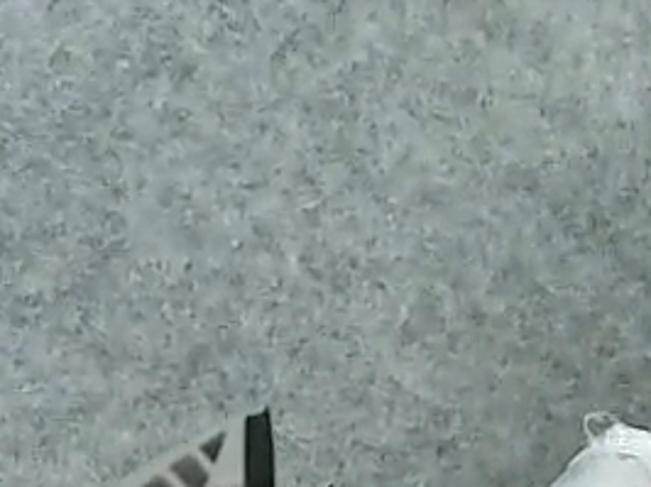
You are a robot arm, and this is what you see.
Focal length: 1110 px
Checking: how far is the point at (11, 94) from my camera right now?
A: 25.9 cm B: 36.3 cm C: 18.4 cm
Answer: A: 25.9 cm
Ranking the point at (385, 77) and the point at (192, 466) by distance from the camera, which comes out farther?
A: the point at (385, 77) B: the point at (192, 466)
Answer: A: the point at (385, 77)
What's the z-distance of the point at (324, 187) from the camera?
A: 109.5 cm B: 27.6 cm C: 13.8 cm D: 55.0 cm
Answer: B: 27.6 cm
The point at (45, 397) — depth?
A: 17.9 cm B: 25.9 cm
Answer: B: 25.9 cm
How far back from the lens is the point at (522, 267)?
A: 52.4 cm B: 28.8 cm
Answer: B: 28.8 cm
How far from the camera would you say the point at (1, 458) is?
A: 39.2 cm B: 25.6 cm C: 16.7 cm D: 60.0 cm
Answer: B: 25.6 cm
